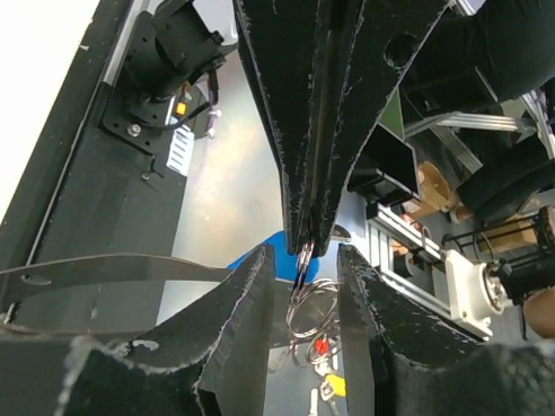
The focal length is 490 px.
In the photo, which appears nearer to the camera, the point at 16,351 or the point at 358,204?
the point at 16,351

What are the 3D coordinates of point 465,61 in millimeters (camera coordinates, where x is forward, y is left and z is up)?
(1706, -680, 531)

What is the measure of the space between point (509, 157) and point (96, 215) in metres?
2.804

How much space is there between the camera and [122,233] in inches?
20.10

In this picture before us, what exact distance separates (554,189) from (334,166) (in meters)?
3.551

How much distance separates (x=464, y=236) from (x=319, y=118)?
3505 mm

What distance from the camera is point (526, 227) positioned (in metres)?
3.284

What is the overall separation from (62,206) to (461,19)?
167.7 cm

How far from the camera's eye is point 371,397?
0.250 feet

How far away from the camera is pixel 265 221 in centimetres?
67.8

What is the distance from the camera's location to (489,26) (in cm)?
160.6

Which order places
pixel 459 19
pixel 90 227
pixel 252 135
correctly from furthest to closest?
pixel 459 19 > pixel 252 135 > pixel 90 227

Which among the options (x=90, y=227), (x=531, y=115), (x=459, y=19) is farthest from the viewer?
(x=531, y=115)

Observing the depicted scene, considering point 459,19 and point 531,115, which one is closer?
point 459,19

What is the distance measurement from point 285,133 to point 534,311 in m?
0.945

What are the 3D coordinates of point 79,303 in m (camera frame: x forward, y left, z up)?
(0.457, 0.178, -0.086)

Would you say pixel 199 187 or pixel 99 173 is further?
pixel 199 187

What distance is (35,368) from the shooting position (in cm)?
3.4

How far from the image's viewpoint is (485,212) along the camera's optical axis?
3.057m

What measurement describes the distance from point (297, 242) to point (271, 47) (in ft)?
0.222

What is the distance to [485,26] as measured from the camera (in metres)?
1.615

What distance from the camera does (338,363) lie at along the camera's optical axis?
69.2cm

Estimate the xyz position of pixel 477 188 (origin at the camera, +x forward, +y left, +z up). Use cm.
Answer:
(290.4, -122.6, 11.8)
